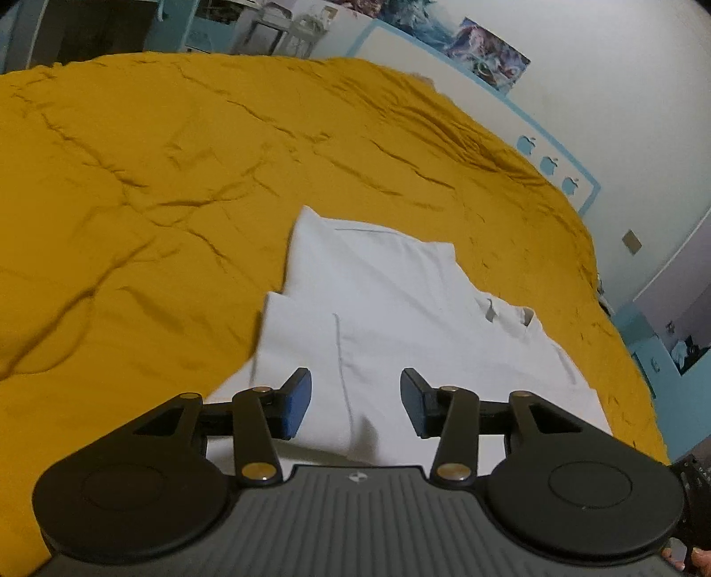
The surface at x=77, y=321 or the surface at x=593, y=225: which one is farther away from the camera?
surface at x=593, y=225
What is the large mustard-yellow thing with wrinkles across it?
A bedspread
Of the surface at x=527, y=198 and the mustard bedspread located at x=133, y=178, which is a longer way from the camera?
surface at x=527, y=198
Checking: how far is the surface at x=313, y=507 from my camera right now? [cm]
5.4
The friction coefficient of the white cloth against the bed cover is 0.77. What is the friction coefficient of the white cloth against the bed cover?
0.77
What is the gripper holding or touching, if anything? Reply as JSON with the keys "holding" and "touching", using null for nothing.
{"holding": null, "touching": null}
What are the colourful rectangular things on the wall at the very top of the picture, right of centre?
Posters or pictures
